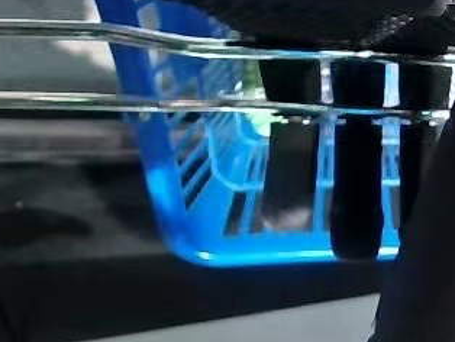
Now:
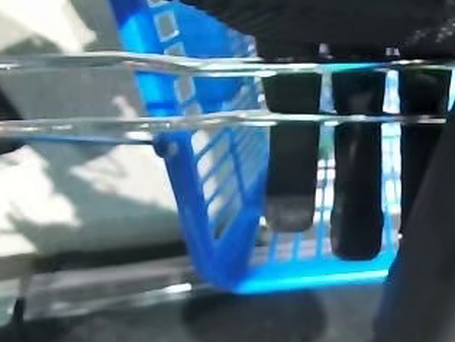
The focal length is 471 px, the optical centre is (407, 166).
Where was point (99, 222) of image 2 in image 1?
[35, 77]
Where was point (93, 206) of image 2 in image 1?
[29, 58]
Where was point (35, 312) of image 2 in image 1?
out of view
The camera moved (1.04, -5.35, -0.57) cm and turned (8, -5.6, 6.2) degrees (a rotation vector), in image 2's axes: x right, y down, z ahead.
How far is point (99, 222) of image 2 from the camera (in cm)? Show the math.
Match in image 1: (35, 77)
Lens distortion: small
With the camera's turn undone = (35, 77) rotated by (-8, 5.6, -6.2) degrees = (104, 182)
Parallax in y = 182 - 222 = -40 px
Pixels from centre = 182 - 166 = 16 px
Depth = (focal length * move down - pixels from centre * move ahead) / parallax = (471 * (-5.35) - 16 * (-0.57)) / (-40) = (-2519.85 - (-9.12)) / (-40) = -2510.73 / (-40) = 62.8 cm
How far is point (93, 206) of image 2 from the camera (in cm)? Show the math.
Match in image 1: (29, 58)
Lens distortion: small
With the camera's turn undone = (29, 58) rotated by (-8, 5.6, -6.2) degrees = (99, 166)
Parallax in y = 166 - 206 = -40 px
Pixels from centre = 166 - 166 = 0 px
Depth = (focal length * move down - pixels from centre * move ahead) / parallax = (471 * (-5.35) - 0 * (-0.57)) / (-40) = (-2519.85 - 0) / (-40) = -2519.85 / (-40) = 63.0 cm
